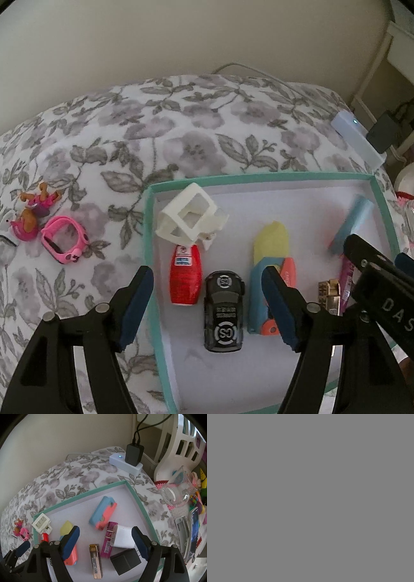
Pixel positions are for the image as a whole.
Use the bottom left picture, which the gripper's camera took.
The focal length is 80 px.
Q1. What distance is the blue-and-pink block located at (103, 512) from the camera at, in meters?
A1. Roughly 0.171 metres from the viewpoint.

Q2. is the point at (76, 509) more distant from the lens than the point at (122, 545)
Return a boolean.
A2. true

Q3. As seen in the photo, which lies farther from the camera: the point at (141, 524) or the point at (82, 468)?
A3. Probably the point at (82, 468).

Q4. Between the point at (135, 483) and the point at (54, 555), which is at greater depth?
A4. That would be the point at (135, 483).

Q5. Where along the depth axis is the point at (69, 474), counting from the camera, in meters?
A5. Approximately 0.261 metres.

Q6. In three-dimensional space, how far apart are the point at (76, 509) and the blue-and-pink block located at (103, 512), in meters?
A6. It's about 0.074 metres.

